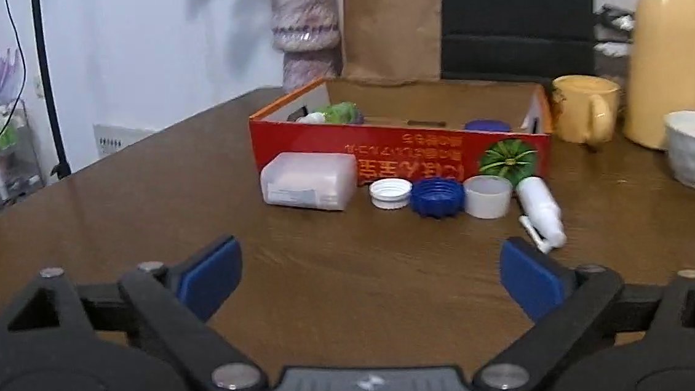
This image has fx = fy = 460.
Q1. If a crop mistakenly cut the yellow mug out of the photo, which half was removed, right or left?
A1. Right.

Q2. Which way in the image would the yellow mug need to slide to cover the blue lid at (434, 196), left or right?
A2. Left.

